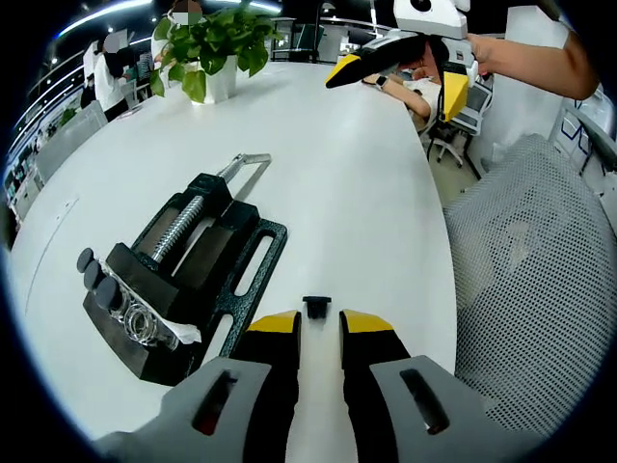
[INFO] the vise at pixel (194, 261) depth from viewpoint: 0.118 m.
[INFO] camera depth of the small stopper at pixel (317, 305): 0.125 m.
[INFO] the surface at (261, 105) z-depth: 0.400 m.
